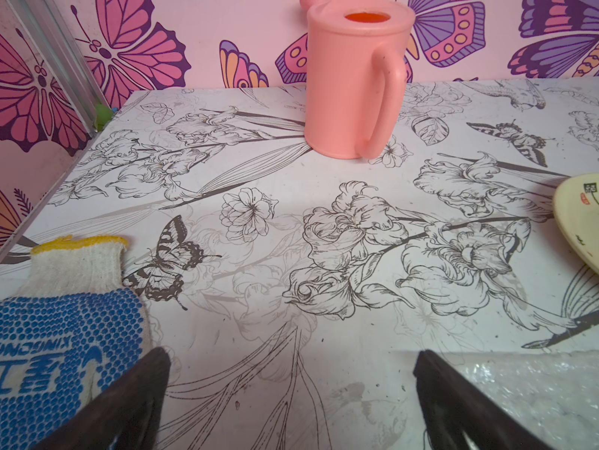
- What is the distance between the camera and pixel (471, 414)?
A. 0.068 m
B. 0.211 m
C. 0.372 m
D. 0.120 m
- A
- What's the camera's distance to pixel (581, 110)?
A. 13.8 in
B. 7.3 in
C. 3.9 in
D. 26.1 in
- A
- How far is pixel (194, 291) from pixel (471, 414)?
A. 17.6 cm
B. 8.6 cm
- A
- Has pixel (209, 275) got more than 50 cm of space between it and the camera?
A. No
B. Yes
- A
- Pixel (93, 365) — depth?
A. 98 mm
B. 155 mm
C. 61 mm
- B
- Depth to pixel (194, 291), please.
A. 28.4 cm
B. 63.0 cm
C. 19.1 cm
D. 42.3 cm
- C
